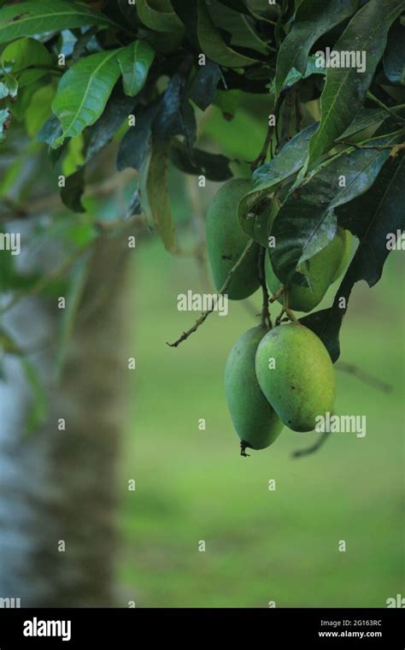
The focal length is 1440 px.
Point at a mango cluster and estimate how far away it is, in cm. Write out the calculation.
Pixel: (280, 351)
Edge pixels: (247, 181), (293, 430)
Size in the image = sqrt((293 - 247)**2 + (430 - 181)**2) = 253 px
Physical size ~ 21.3 cm
Distance = focal length * physical size / size in the image = 1440 * 21.3 / 253 = 121.2 cm
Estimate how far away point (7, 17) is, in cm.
125.3
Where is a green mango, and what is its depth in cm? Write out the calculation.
Pixel: (249, 394)
Edge pixels: (240, 337), (258, 448)
Size in the image = sqrt((258 - 240)**2 + (448 - 337)**2) = 112 px
Physical size ~ 9.5 cm
Distance = focal length * physical size / size in the image = 1440 * 9.5 / 112 = 122.1 cm
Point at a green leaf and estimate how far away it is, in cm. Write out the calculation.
Pixel: (319, 207)
Edge pixels: (273, 268), (398, 132)
Size in the image = sqrt((398 - 273)**2 + (268 - 132)**2) = 185 px
Physical size ~ 14.9 cm
Distance = focal length * physical size / size in the image = 1440 * 14.9 / 185 = 116.0 cm
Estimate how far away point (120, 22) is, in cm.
130.4
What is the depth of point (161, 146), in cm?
135.0
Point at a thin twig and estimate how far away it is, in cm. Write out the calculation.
Pixel: (215, 302)
Edge pixels: (177, 346), (254, 242)
Size in the image = sqrt((254 - 177)**2 + (346 - 242)**2) = 129 px
Physical size ~ 10.9 cm
Distance = focal length * physical size / size in the image = 1440 * 10.9 / 129 = 121.7 cm
